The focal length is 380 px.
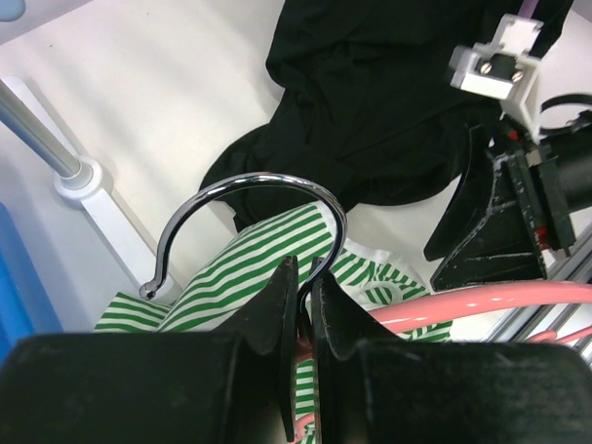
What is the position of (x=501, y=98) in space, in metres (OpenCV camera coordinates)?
(0.132, -0.079, 0.238)

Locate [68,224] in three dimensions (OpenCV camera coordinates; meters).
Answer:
(-0.263, 0.003, 0.441)

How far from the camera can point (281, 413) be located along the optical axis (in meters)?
0.06

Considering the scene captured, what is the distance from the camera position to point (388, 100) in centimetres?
47.4

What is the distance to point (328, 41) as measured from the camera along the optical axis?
428mm

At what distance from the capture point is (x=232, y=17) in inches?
22.18

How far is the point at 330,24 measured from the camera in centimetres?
42.1

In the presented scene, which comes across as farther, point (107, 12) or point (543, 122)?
point (107, 12)

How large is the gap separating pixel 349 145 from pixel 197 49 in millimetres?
271

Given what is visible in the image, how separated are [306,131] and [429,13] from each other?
202 millimetres

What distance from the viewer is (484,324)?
408 mm

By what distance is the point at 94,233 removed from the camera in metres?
0.44

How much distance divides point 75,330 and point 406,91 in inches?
18.58

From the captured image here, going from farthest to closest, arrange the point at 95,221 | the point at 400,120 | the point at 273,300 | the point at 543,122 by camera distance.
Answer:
1. the point at 543,122
2. the point at 400,120
3. the point at 95,221
4. the point at 273,300

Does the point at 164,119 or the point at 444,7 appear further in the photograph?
the point at 164,119

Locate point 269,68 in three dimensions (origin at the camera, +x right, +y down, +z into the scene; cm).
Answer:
(-3.3, -19.1, 47.3)

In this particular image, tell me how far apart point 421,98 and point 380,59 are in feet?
0.24

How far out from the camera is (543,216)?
0.820ft

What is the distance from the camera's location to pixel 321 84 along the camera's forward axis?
44.3cm

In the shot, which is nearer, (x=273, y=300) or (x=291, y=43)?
(x=273, y=300)

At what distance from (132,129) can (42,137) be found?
141 millimetres

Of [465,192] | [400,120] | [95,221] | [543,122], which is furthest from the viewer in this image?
[543,122]
